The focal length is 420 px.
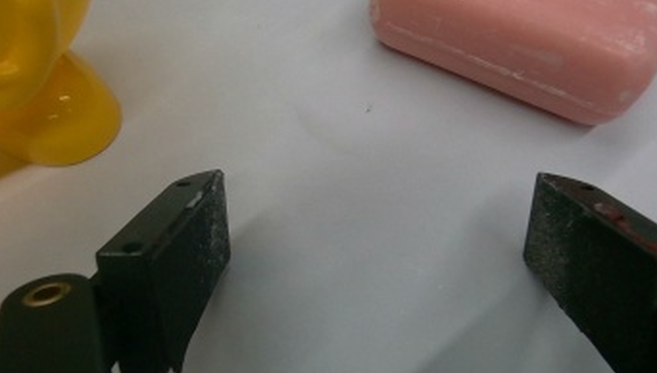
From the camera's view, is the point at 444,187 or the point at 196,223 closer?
the point at 196,223

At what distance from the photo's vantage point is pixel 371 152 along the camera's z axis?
11.7cm

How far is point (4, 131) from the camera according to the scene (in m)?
0.107

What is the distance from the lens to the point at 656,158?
114 mm

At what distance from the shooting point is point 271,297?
0.099m

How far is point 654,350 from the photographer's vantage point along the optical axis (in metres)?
0.061

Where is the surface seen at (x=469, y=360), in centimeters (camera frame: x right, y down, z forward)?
(3.1, 3.8, 9.1)

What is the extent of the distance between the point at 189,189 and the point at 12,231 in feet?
0.196

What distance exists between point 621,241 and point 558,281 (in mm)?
19

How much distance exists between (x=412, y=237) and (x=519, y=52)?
55mm

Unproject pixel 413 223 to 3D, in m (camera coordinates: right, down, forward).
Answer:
(0.022, 0.010, 0.106)

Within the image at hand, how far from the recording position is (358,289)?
99mm

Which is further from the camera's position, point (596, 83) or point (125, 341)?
point (596, 83)

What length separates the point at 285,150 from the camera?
0.384 feet

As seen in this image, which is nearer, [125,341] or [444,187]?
[125,341]

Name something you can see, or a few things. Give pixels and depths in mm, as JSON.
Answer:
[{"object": "bowl", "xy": [6, 50], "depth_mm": 80}, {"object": "soap bar", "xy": [529, 25], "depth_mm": 103}]

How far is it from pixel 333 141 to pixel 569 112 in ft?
0.216

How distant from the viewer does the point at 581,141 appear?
4.62 inches
